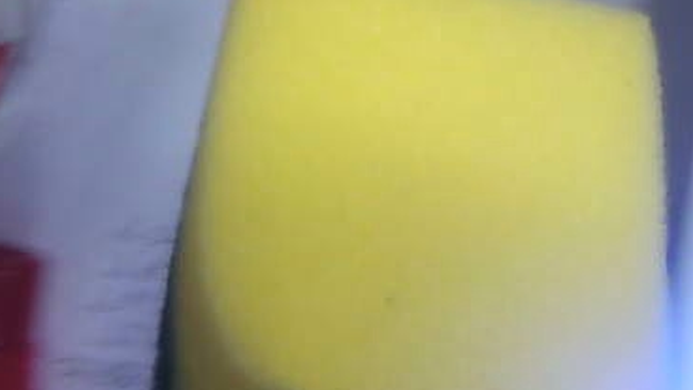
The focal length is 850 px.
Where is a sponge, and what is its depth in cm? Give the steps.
Pixel: (417, 225)
Edges: (182, 221), (659, 319)
Size in pixels = √((659 − 182)² + (319 − 221)²) = 487 px
True size ≈ 6.5 cm
Distance = focal length × true size / size in pixels = 850 × 6.5 / 487 = 11.3 cm
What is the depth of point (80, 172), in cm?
24.4
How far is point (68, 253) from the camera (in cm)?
24.0
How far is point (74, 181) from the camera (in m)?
0.243
